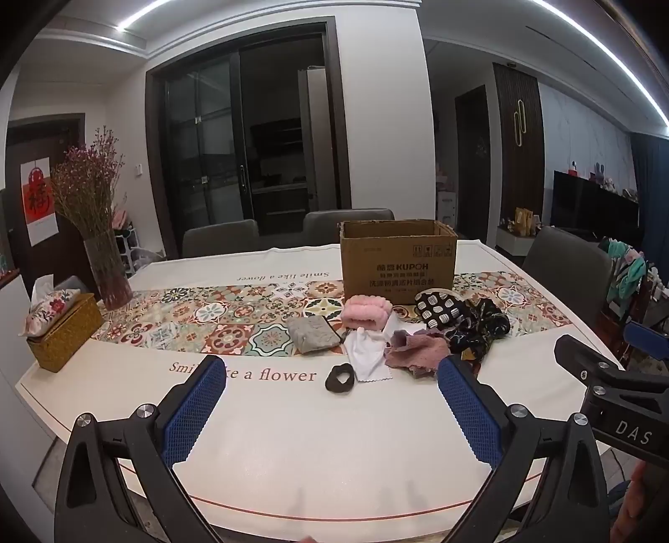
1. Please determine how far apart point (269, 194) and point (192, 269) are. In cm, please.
298.5 cm
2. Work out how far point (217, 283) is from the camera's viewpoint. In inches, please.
28.2 in
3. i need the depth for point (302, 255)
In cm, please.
86.8 cm
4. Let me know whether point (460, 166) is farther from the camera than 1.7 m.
yep
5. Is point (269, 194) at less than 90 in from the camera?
nope
